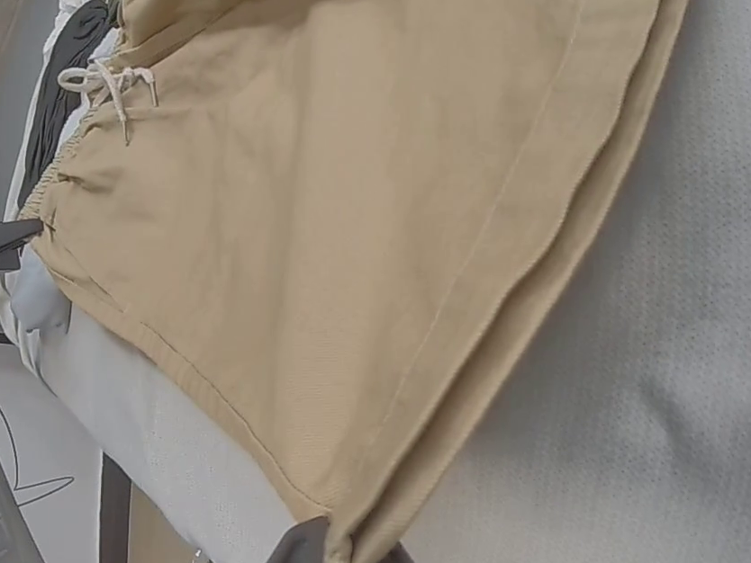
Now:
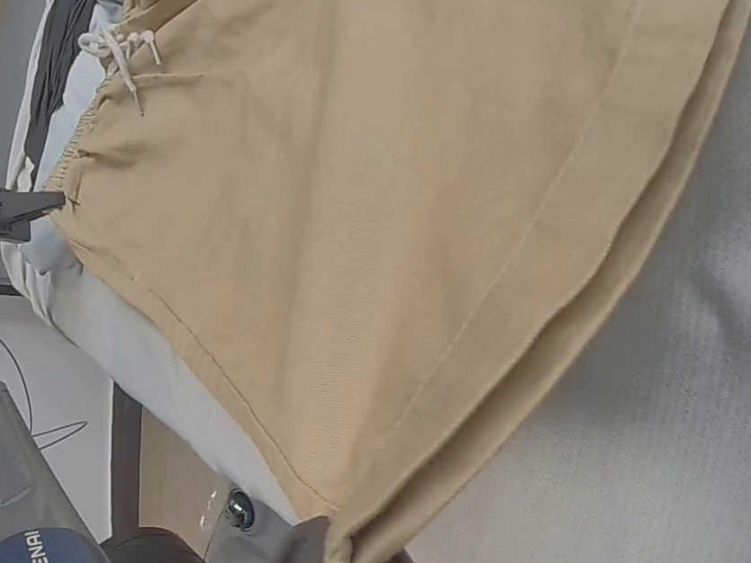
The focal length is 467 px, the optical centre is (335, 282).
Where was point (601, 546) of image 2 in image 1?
out of view
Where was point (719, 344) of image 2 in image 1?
[668, 456]
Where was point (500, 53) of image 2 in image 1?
[450, 152]
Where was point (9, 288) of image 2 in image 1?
[0, 335]
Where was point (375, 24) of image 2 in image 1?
[334, 115]
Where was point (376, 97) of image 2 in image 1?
[333, 190]
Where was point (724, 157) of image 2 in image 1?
[677, 262]
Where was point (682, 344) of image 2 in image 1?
[629, 455]
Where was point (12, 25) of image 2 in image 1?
[12, 77]
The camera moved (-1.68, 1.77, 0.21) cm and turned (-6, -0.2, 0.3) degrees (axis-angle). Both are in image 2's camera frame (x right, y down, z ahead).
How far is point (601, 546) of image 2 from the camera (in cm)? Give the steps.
In image 1: out of view, so can't triangulate
Depth by eye ~ 12.4 cm
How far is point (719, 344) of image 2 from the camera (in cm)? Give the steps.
In image 1: (668, 456)
Lens distortion: too large to triangulate
Depth by eye ~ 10.6 cm
